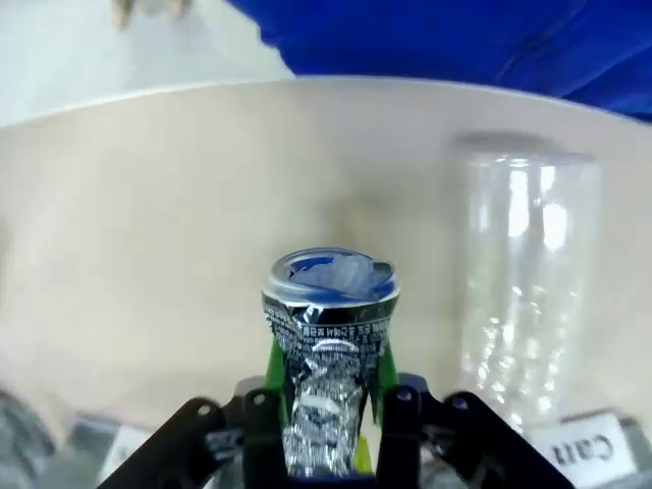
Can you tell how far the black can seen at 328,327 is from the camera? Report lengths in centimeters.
11.8 cm or so.
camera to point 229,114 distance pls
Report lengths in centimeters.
Roughly 22.7 cm from the viewpoint.
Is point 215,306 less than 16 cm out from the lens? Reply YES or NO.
NO
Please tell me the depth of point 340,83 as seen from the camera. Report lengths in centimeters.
That's 22.0 cm.
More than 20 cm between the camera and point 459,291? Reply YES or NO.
YES
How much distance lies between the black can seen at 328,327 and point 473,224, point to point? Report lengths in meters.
Around 0.160 m.
